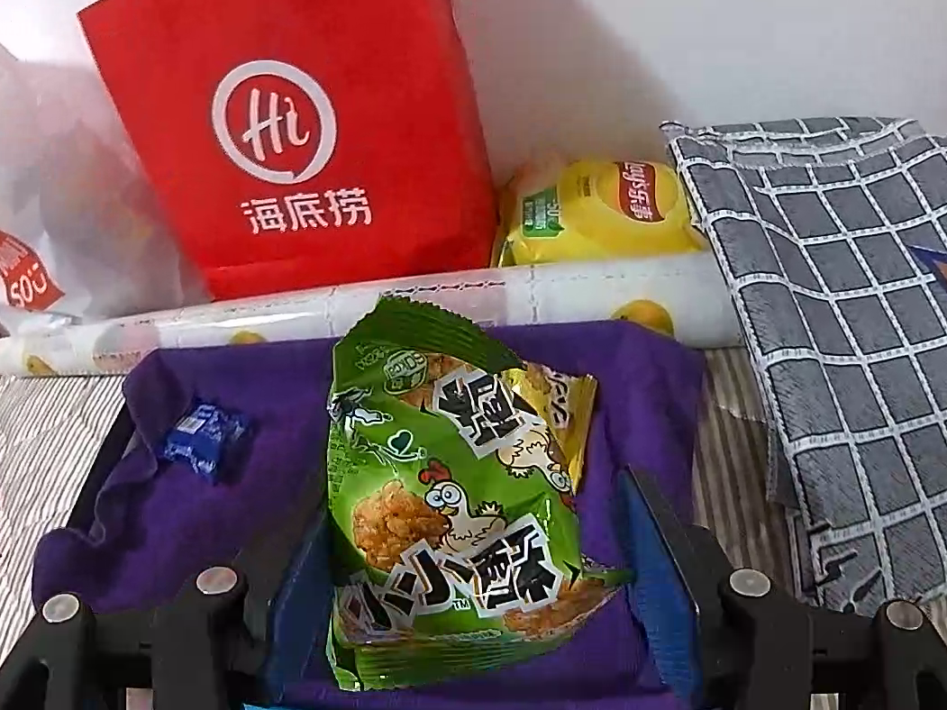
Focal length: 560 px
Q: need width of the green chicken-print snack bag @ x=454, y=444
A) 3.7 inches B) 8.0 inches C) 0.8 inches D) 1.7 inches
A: D) 1.7 inches
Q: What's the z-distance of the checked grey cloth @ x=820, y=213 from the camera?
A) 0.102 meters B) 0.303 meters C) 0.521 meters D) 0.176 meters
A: B) 0.303 meters
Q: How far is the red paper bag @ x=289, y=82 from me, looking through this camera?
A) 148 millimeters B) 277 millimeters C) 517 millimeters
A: B) 277 millimeters
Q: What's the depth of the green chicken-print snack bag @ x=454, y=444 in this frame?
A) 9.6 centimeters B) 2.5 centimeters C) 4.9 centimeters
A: A) 9.6 centimeters
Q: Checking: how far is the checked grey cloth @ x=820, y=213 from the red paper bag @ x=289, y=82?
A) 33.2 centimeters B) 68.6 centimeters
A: A) 33.2 centimeters
